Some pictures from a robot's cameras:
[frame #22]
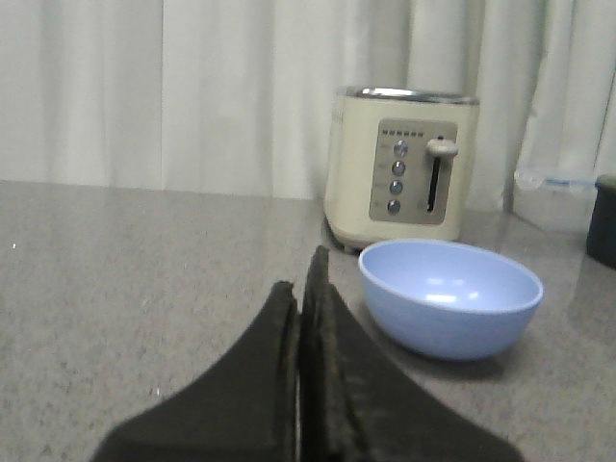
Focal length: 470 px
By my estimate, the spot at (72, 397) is 278 millimeters from the camera.
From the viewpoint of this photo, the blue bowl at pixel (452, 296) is 410 millimeters away.
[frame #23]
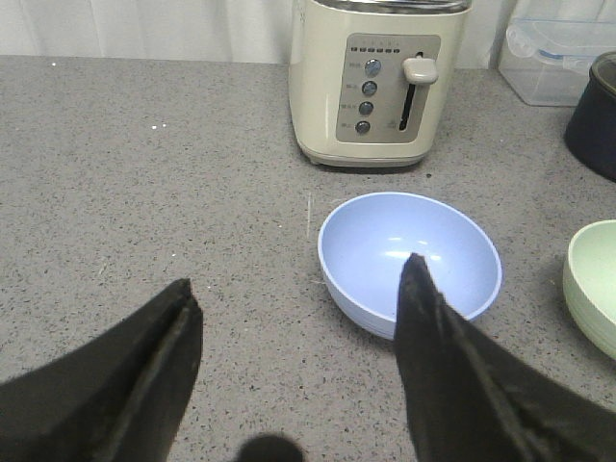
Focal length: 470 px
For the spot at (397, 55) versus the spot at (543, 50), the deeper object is the spot at (543, 50).
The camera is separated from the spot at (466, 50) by 708 millimeters.
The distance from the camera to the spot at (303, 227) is 444 millimeters.
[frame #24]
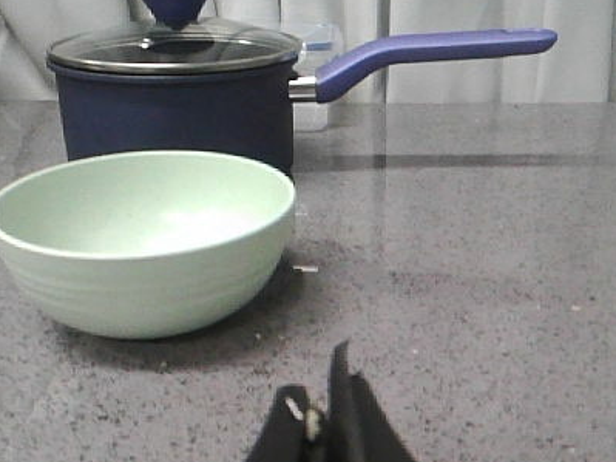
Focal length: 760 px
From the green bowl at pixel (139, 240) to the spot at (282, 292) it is 83 millimeters.
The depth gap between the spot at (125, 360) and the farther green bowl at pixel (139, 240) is 78 millimeters.
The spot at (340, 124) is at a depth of 683 millimeters.
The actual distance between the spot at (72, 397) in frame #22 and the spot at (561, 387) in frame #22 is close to 311 millimeters.
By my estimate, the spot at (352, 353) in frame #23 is 347 millimeters from the camera.
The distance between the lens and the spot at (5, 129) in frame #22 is 758 millimeters.
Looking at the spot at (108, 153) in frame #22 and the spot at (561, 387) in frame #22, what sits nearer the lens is the spot at (561, 387) in frame #22.
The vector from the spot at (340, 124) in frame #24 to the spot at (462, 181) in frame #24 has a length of 182 millimeters.
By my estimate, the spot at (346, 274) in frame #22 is 489 millimeters from the camera.
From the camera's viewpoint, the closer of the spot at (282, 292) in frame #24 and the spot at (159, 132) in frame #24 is the spot at (282, 292) in frame #24.
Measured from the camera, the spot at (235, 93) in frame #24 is 466 millimeters away.
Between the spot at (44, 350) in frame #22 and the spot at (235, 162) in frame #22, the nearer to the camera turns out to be the spot at (44, 350) in frame #22.
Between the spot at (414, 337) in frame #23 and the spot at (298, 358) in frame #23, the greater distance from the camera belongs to the spot at (298, 358) in frame #23.
